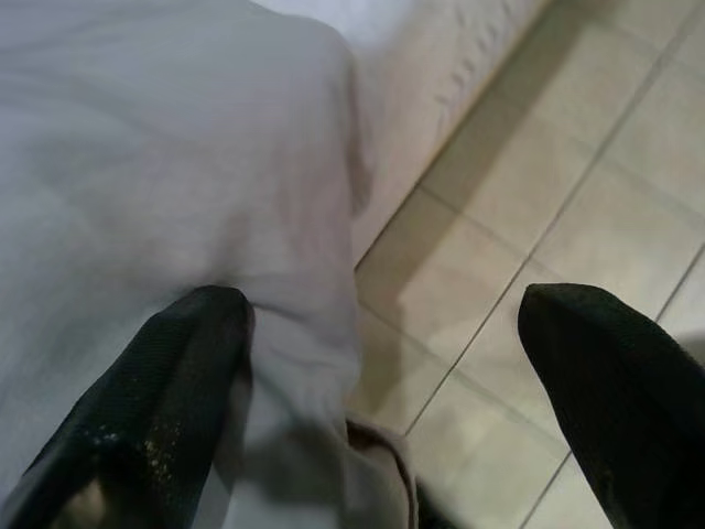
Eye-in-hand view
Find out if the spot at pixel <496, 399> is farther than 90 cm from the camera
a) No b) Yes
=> a
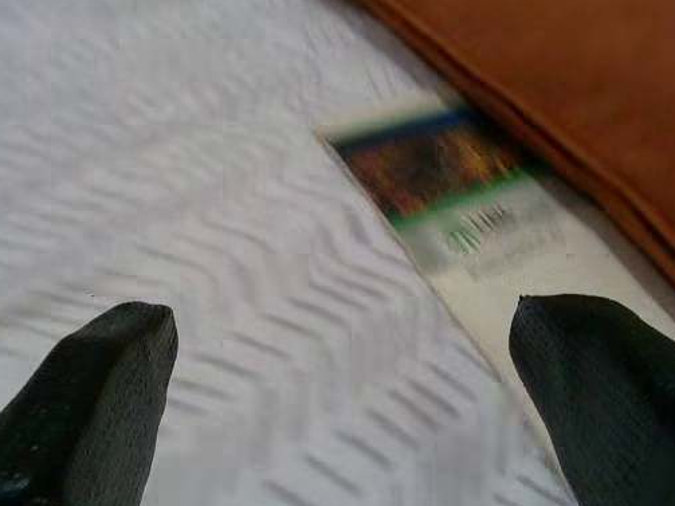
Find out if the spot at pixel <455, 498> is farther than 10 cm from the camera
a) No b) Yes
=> b
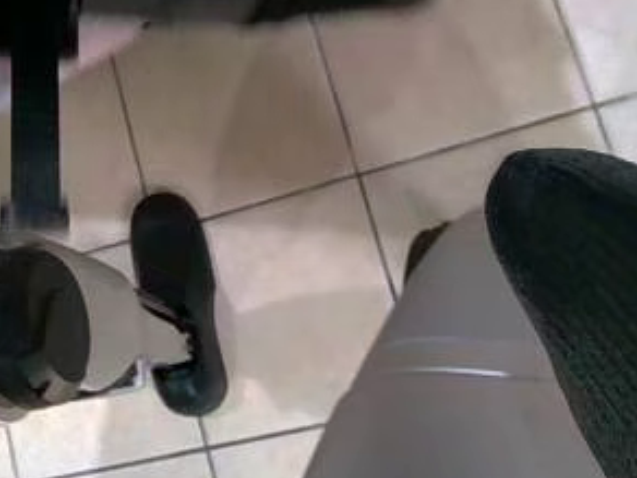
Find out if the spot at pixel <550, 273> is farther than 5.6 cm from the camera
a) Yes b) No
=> a
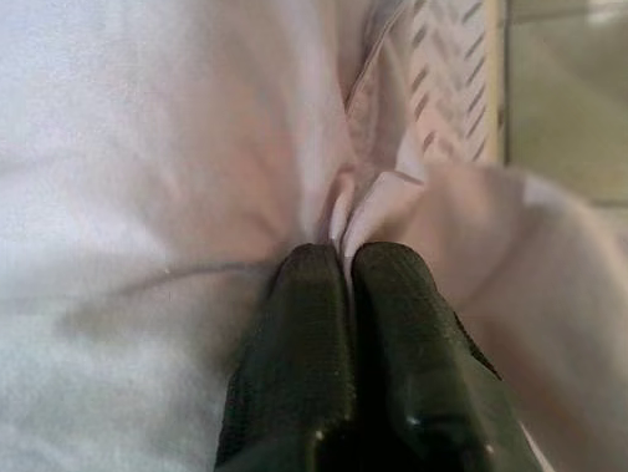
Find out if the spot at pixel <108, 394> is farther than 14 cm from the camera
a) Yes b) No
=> b
